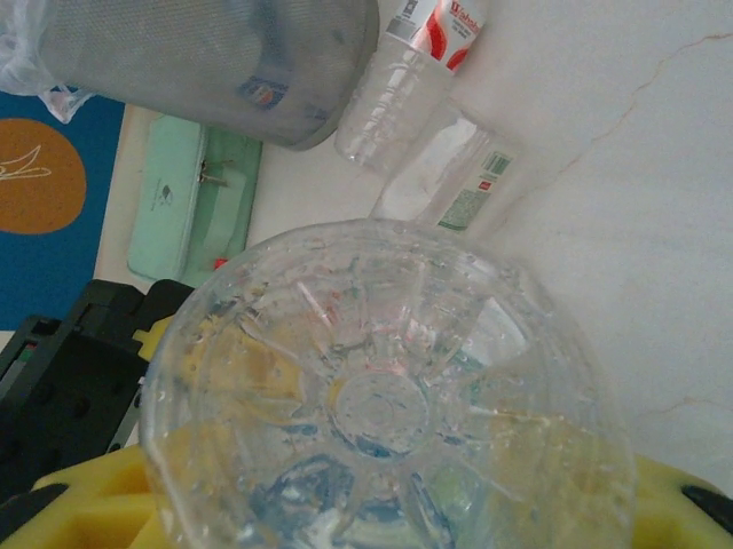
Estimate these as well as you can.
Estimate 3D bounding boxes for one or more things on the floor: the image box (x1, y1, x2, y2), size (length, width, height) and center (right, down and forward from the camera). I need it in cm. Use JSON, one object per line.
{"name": "clear plastic package", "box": [370, 102, 521, 232], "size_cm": [9.7, 5.0, 6.8], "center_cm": [6.7, -6.7, 34.0]}

